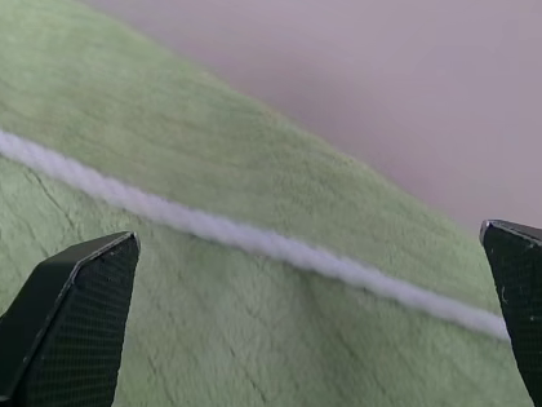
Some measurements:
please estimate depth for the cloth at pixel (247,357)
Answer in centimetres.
approximately 15 centimeters

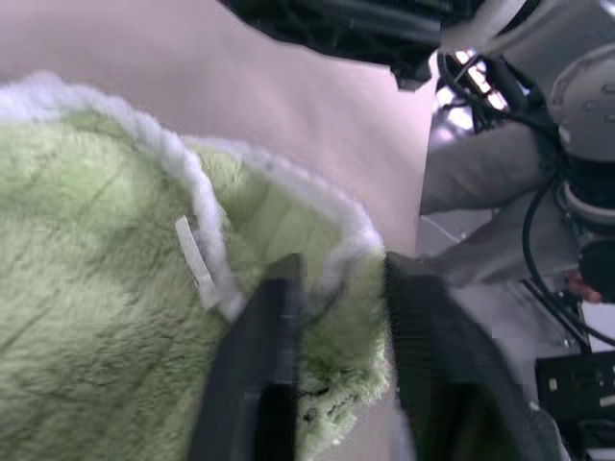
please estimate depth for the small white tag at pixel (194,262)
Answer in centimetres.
approximately 10 centimeters

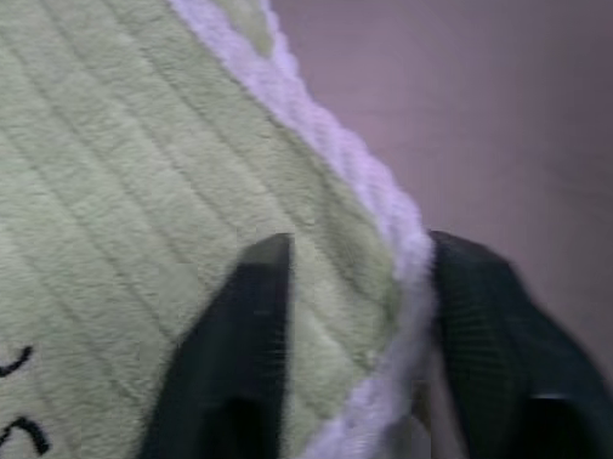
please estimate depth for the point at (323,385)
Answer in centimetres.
approximately 9 centimeters

